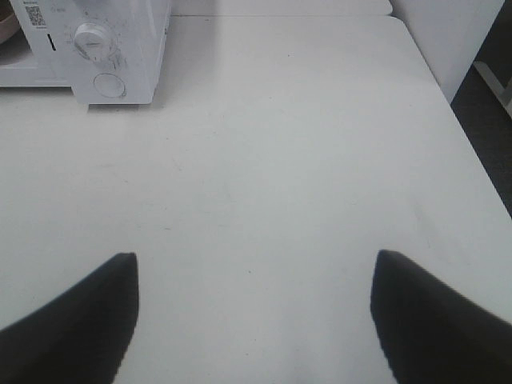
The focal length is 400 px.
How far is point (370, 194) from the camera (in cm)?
44.6
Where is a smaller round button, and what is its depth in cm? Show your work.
Location: (109, 86)
Opposite edges: (94, 85), (124, 85)
Span in the image = 124 - 94 = 30 px
Physical span ~ 3.5 cm
Distance from the camera = focal length * physical span / span in the image = 400 * 3.5 / 30 = 46.7 cm
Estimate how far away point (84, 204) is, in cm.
42.8
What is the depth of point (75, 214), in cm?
41.8
